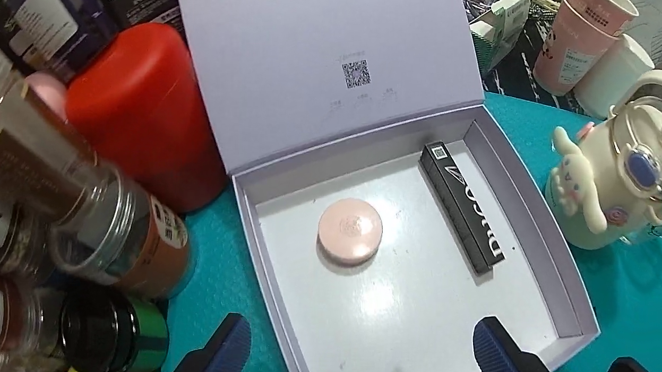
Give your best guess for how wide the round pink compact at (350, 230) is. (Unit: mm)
50 millimetres.

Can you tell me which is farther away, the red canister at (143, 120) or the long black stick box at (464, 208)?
The long black stick box.

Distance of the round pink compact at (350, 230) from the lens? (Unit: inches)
9.8 inches.

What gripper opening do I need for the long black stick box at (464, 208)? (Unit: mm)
28 millimetres.

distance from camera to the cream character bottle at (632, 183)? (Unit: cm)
16.9 centimetres.

